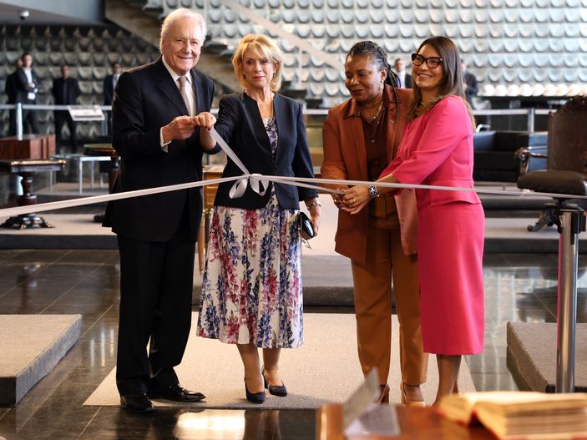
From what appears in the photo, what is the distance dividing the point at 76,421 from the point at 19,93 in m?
13.9

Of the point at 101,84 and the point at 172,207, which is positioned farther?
the point at 101,84

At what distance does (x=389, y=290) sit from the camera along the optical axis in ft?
13.1

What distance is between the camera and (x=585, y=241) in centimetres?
813

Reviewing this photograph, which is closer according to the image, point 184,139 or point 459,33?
point 184,139

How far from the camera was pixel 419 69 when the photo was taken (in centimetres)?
356

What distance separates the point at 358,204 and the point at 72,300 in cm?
314

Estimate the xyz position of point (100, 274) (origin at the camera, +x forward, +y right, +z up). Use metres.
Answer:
(7.28, -1.39, -0.39)

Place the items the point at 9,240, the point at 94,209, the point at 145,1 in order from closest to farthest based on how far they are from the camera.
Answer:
the point at 9,240, the point at 94,209, the point at 145,1

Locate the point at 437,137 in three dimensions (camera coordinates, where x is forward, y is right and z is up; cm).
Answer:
(351, 50, 29)

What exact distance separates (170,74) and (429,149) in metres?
1.12

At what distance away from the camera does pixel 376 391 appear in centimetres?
178

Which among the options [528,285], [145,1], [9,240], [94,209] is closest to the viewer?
[528,285]

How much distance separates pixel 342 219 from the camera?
3939mm

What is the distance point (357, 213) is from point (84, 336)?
213cm

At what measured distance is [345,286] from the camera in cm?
613

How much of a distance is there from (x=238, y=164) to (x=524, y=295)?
10.6 feet

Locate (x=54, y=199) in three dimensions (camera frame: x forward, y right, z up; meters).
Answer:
(11.13, -2.64, 0.23)

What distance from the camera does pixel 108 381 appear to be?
450cm

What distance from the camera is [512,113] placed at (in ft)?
48.9

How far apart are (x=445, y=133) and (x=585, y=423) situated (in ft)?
6.38

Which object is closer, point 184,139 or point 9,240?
point 184,139

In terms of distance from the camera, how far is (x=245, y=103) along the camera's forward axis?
408cm
